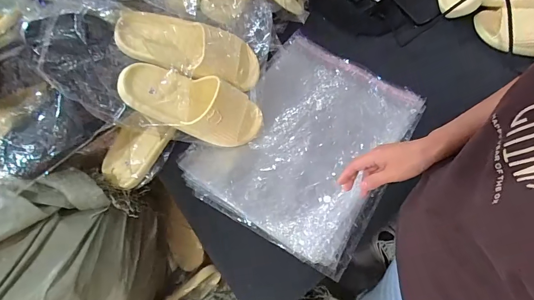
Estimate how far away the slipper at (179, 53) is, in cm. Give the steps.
Edge pixels: (114, 28), (260, 68)
Physical size across the view ~ 26.5 cm
Size in the image = sqrt((260 - 114)**2 + (68 - 28)**2) = 151 px
Focal length ~ 330 px
Depth = focal length * physical size / size in the image = 330 * 26.5 / 151 = 57.9 cm
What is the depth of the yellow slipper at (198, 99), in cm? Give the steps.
Edge pixels: (121, 71), (259, 130)
Physical size across the view ~ 25.9 cm
Size in the image = sqrt((259 - 121)**2 + (130 - 71)**2) = 150 px
Depth = focal length * physical size / size in the image = 330 * 25.9 / 150 = 57.0 cm
